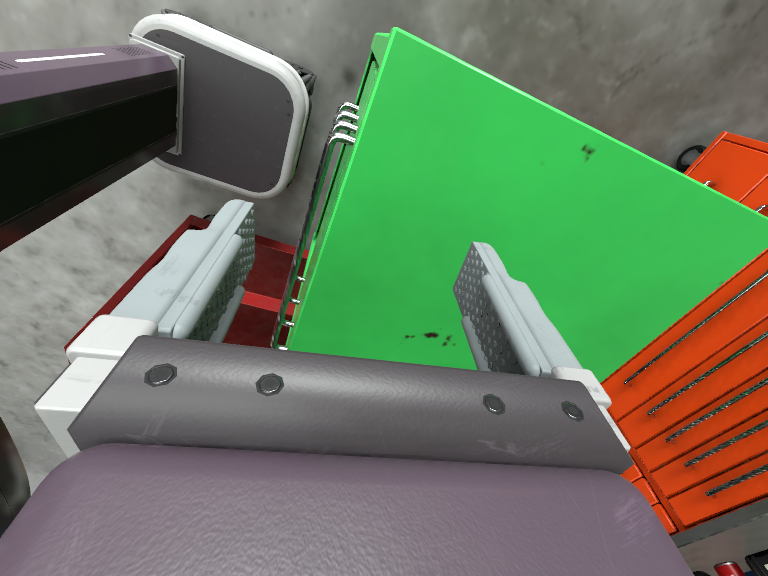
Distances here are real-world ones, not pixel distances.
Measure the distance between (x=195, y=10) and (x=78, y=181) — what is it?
72.6 centimetres

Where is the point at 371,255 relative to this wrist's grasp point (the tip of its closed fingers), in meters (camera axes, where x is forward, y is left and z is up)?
(0.211, 0.004, 0.018)

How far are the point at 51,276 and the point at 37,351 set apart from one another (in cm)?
60.6

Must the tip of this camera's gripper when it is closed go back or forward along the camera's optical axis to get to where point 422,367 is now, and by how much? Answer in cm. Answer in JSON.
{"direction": "back", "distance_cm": 8.2}

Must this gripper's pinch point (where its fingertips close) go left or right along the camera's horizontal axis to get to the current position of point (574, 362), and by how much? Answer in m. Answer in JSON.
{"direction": "right", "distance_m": 0.065}

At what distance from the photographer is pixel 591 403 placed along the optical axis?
7.2 cm

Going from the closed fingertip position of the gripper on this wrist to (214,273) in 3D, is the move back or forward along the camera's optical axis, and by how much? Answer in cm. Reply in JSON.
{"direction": "back", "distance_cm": 5.6}

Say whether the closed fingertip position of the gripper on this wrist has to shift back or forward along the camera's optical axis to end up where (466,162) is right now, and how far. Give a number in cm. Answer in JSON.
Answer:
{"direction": "forward", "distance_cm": 15.4}

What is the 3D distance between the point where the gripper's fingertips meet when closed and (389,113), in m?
0.18

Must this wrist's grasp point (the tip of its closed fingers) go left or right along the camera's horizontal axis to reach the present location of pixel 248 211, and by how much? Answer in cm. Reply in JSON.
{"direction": "left", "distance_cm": 4.3}

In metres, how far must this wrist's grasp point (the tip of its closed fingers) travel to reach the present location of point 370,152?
0.18

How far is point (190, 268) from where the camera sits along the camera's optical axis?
3.69 inches

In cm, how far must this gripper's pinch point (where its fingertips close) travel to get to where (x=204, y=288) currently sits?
7.5

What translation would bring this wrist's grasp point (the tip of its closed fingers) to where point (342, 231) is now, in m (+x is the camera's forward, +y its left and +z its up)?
(0.191, 0.034, 0.041)

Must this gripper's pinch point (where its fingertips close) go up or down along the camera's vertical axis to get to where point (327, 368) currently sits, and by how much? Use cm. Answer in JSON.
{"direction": "down", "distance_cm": 3.3}

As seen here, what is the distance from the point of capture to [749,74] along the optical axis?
1.16 m

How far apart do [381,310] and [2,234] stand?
1.907 feet

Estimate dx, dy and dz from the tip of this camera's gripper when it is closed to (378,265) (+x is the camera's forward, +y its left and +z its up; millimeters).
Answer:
(219, -3, 8)

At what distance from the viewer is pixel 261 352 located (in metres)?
0.06

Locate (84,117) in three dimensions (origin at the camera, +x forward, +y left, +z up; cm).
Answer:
(59.0, 53.0, 30.2)
